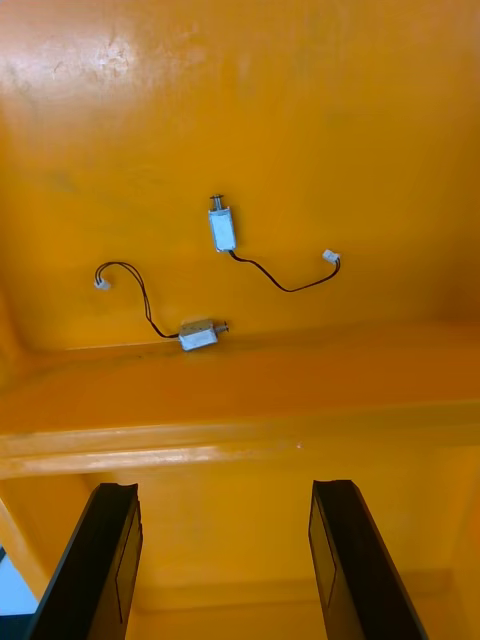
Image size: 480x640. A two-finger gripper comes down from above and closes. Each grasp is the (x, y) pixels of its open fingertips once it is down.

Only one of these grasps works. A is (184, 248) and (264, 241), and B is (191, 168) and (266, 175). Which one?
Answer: A

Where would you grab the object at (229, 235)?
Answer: [[189, 226], [253, 217]]

